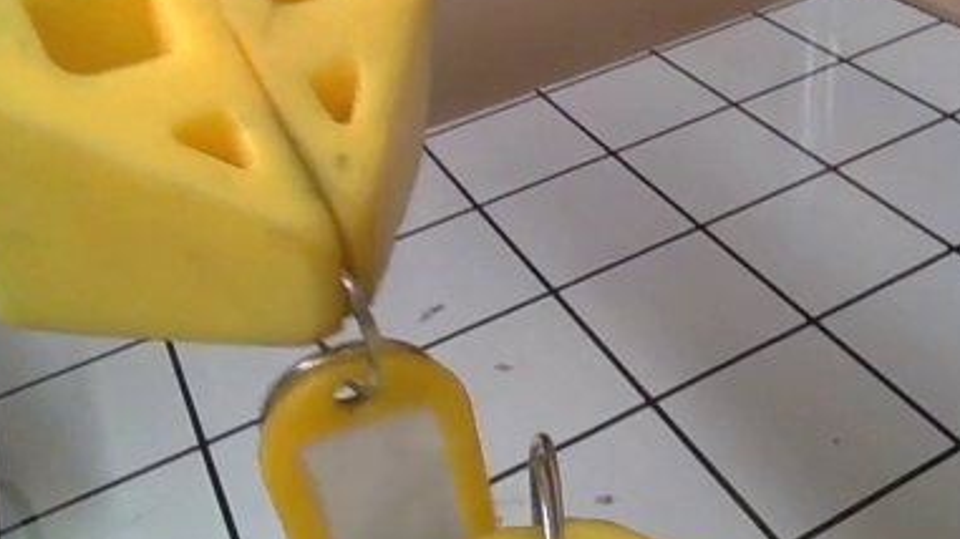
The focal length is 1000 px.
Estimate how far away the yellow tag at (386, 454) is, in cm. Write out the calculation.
Actual size: about 2.3 cm
Endpoints: (272, 503), (472, 418)
Size in pixels = sqrt((472 - 272)^2 + (503 - 418)^2) = 217 px
Depth = focal length * actual size / size in pixels = 1000 * 2.3 / 217 = 10.6 cm
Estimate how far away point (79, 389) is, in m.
0.54
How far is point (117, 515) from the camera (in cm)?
46.5
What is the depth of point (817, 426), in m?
0.46
